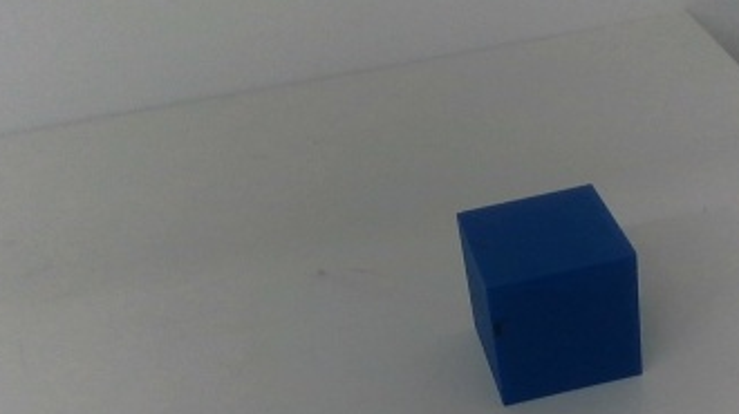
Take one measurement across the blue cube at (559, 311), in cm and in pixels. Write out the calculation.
Physical span ≈ 6.8 cm
Opposite edges: (535, 198), (576, 388)
Span in the image = √((576 − 535)² + (388 − 198)²) = 194 px
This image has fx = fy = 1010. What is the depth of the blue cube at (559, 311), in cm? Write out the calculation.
Distance from the camera = focal length × physical span ÷ span in the image = 1010 × 6.8 ÷ 194 = 35.4 cm
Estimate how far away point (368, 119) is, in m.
0.566
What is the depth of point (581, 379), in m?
0.347
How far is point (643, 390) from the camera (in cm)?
34.5
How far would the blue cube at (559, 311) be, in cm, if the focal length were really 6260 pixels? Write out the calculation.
Distance from the camera = focal length × physical span ÷ span in the image = 6260 × 6.8 ÷ 194 = 219.4 cm
